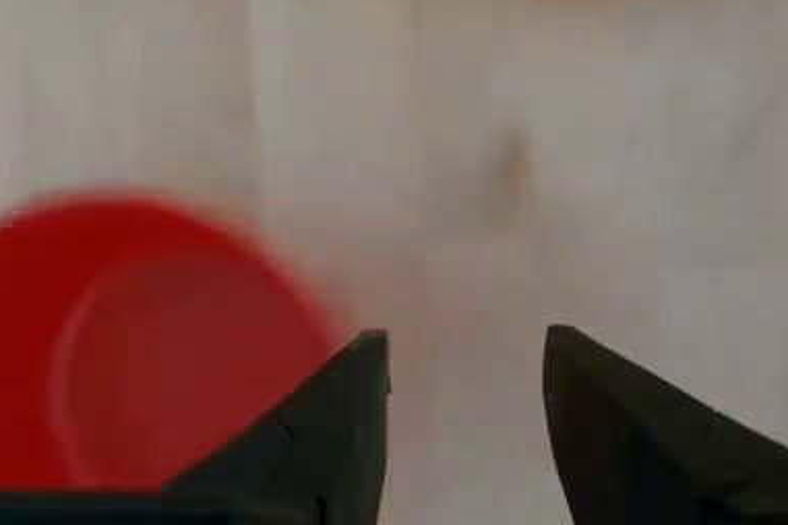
Within 0.051 m, is the end effector aimed at the red bowl seen at (110, 335)? Write 1 for yes and 0 for no. -> 0
How far forward must the end effector still travel before its fingertips draw even with the red bowl seen at (110, 335)? -> I'd say 0.081 m.
